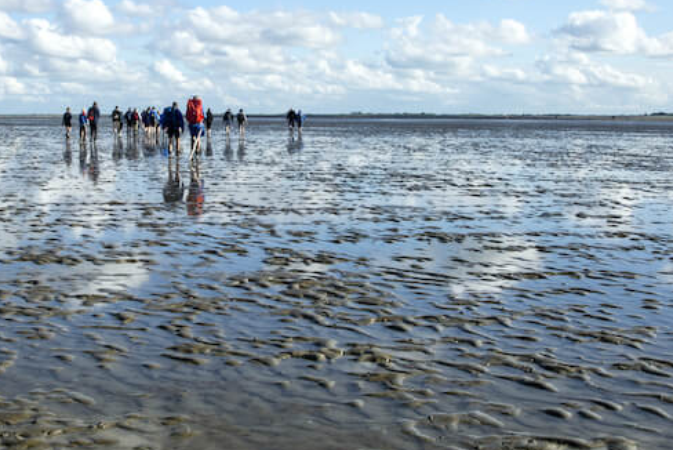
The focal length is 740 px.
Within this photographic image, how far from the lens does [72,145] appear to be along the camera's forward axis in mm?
58667

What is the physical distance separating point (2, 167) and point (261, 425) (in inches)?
1321

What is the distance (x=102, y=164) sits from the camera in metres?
38.2

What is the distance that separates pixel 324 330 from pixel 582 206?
16507 millimetres

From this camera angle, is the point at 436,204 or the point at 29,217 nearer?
the point at 29,217

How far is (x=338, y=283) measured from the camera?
13.0 metres

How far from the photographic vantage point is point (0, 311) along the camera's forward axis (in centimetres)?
1047

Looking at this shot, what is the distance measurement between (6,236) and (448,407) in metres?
12.2

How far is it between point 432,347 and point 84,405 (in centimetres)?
442

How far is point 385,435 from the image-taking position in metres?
7.07

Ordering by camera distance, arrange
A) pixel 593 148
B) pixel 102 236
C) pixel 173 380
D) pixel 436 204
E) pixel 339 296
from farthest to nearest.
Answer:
1. pixel 593 148
2. pixel 436 204
3. pixel 102 236
4. pixel 339 296
5. pixel 173 380

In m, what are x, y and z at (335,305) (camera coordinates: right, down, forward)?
(-0.04, 1.23, 11.57)

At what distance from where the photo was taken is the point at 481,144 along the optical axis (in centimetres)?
7456

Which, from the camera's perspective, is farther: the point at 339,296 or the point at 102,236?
the point at 102,236

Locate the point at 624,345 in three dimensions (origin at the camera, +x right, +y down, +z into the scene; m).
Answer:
(3.64, 1.52, 10.10)

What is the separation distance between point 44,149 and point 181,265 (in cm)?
4523

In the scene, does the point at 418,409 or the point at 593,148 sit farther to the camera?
the point at 593,148

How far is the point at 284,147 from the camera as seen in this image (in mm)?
61478

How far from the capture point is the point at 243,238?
1720 cm

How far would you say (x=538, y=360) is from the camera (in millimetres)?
9360

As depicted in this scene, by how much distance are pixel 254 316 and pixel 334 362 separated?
2124 mm

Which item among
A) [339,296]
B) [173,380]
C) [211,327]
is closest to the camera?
[173,380]

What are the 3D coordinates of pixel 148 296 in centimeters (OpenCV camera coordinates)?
(-303, 114, 1167)
